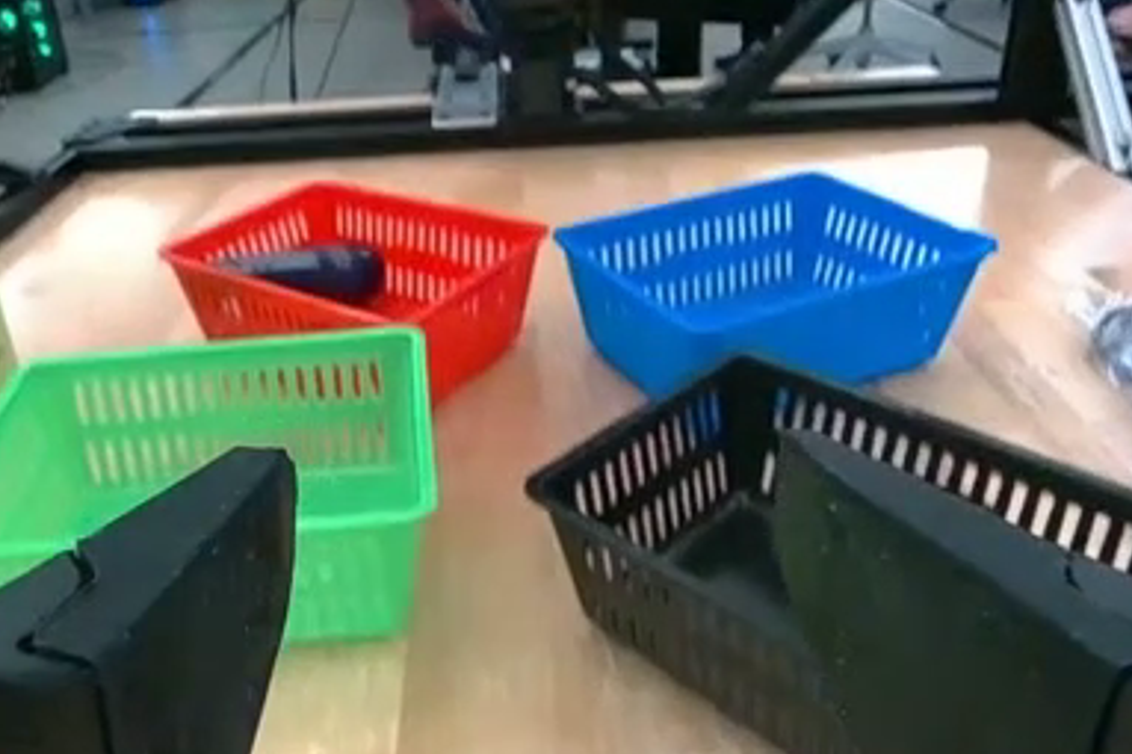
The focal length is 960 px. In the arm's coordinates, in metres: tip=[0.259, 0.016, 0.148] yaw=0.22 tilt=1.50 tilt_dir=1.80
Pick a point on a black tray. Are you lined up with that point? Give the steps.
Black tray: pixel (657, 492)
Where the gripper would land, going straight down: below the picture
Gap right in the picture ≈ 0.051 m
Gap up in the picture ≈ 0.179 m
Picture right, in the arm's axes = (cos(yaw), sin(yaw)) = (cos(0.22), sin(0.22)) = (0.976, 0.218)
Picture up, in the arm's axes = (-sin(yaw), cos(yaw)) = (-0.218, 0.976)
Move = gap right × picture right + gap up × picture up = 0.051 × (0.976, 0.218) + 0.179 × (-0.218, 0.976) = (0.011, 0.186) m
New position = tip + move = (0.259, 0.016) + (0.011, 0.186) = (0.270, 0.202) m
Distance to move = √(0.011² + 0.186²) = 0.186 m
Lined up (within 0.02 m)? 0.186 ≥ 0.02, so no
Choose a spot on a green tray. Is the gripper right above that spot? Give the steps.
Green tray: pixel (107, 421)
Where the gripper would land, going straight down: below the picture
Gap right in the picture ≈ -0.154 m
Gap up in the picture ≈ 0.232 m
Picture right, in the arm's axes = (cos(yaw), sin(yaw)) = (cos(0.22), sin(0.22)) = (0.976, 0.218)
Picture up, in the arm's axes = (-sin(yaw), cos(yaw)) = (-0.218, 0.976)
Move = gap right × picture right + gap up × picture up = -0.154 × (0.976, 0.218) + 0.232 × (-0.218, 0.976) = (-0.201, 0.193) m
New position = tip + move = (0.259, 0.016) + (-0.201, 0.193) = (0.058, 0.209) m
Distance to move = √((-0.201)² + 0.193²) = 0.279 m
Lined up (within 0.02 m)? 0.279 ≥ 0.02, so no
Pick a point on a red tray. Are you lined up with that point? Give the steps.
Red tray: pixel (323, 217)
Where the gripper would land, going straight down: below the picture
Gap right in the picture ≈ -0.087 m
Gap up in the picture ≈ 0.418 m
Picture right, in the arm's axes = (cos(yaw), sin(yaw)) = (cos(0.22), sin(0.22)) = (0.976, 0.218)
Picture up, in the arm's axes = (-sin(yaw), cos(yaw)) = (-0.218, 0.976)
Move = gap right × picture right + gap up × picture up = -0.087 × (0.976, 0.218) + 0.418 × (-0.218, 0.976) = (-0.176, 0.389) m
New position = tip + move = (0.259, 0.016) + (-0.176, 0.389) = (0.083, 0.405) m
Distance to move = √((-0.176)² + 0.389²) = 0.427 m
Lined up (within 0.02 m)? 0.427 ≥ 0.02, so no
